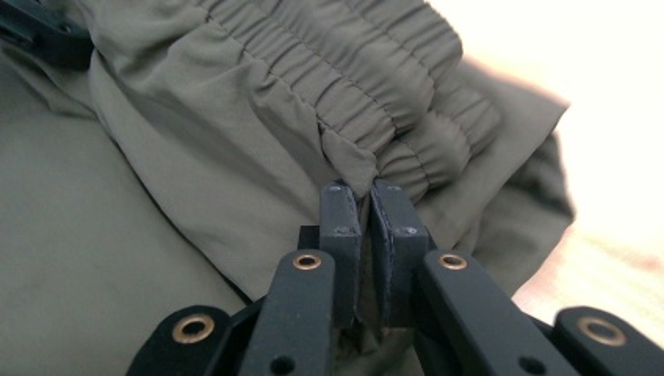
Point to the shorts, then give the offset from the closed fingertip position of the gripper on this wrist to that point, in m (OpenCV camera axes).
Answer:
(353, 94), offset (-0.002, -0.036, -0.003)

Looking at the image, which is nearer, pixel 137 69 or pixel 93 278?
pixel 93 278

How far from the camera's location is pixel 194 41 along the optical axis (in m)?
0.124

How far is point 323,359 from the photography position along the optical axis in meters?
0.047

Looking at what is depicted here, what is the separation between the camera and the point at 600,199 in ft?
0.470

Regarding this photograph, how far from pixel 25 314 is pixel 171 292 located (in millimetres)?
43

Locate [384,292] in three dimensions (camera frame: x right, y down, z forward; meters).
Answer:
(0.013, 0.025, 0.081)

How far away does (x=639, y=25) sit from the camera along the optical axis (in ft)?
0.647

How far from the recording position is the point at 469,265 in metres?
0.070

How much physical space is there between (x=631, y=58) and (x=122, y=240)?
262 millimetres

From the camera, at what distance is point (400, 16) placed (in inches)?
4.52

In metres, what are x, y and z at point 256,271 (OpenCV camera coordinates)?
(-0.022, 0.024, 0.099)

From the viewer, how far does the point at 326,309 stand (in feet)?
0.186

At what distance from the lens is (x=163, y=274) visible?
108 mm

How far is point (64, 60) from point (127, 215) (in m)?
0.080

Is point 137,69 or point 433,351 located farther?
point 137,69

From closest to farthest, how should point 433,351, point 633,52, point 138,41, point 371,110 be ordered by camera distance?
point 433,351
point 371,110
point 138,41
point 633,52

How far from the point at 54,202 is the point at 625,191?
237 mm
